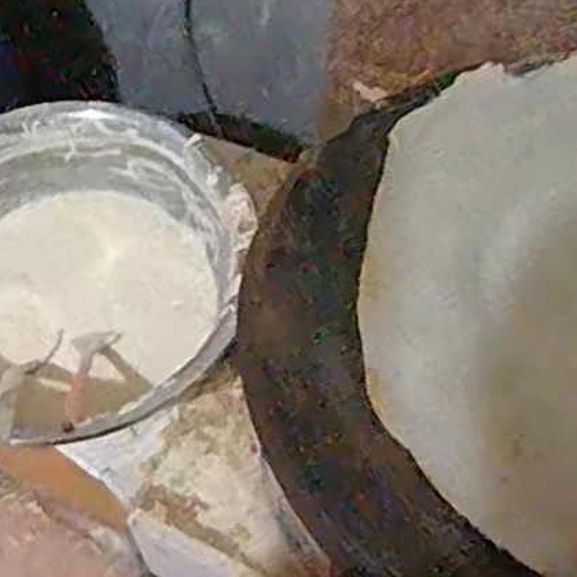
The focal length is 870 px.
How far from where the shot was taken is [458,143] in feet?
2.505

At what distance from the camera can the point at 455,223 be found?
75.8cm

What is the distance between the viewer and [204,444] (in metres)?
0.885

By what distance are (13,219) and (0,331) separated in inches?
5.93

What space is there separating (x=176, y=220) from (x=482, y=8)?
1.315 feet

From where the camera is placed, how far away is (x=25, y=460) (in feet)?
4.381

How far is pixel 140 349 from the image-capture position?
3.009 ft

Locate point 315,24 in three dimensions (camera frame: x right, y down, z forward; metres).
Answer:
(0.029, -0.319, 1.060)

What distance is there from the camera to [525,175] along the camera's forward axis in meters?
0.767

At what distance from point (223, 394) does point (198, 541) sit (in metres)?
0.149

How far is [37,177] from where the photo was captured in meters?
0.977

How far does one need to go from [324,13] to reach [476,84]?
34.2 cm

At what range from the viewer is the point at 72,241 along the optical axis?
978 mm

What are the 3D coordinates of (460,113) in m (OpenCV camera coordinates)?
(0.144, -0.149, 0.763)

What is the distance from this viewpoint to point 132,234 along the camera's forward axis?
0.973 metres

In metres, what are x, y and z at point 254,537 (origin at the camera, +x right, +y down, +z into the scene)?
(-0.034, 0.237, 0.830)

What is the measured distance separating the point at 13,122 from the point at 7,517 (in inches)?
26.62
